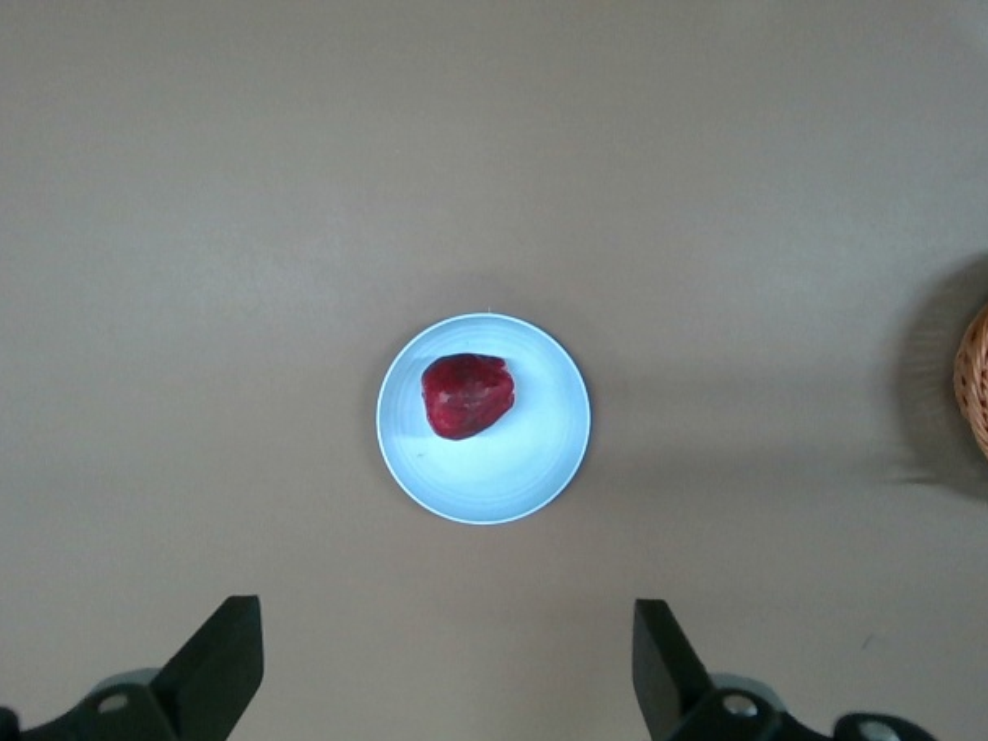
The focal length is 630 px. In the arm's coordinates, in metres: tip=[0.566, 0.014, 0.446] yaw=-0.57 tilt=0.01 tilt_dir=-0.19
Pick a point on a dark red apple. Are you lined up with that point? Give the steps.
Dark red apple: pixel (469, 390)
Spot straight below the gripper: (471, 431)
Offset right in the picture ≈ 0.000 m
Offset up in the picture ≈ 0.038 m
Picture right, in the arm's axes = (cos(yaw), sin(yaw)) = (cos(-0.57), sin(-0.57)) = (0.842, -0.540)
Picture up, in the arm's axes = (-sin(yaw), cos(yaw)) = (0.540, 0.842)
Move = offset right * picture right + offset up * picture up = 0.000 * (0.842, -0.540) + 0.038 * (0.540, 0.842) = (0.021, 0.032) m
Target = tip + move = (0.566, 0.014) + (0.021, 0.032) = (0.587, 0.046) m
Length of the move = sqrt(0.021^2 + 0.032^2) = 0.038 m
Lined up (within 0.02 m)? 0.038 >= 0.02, so no
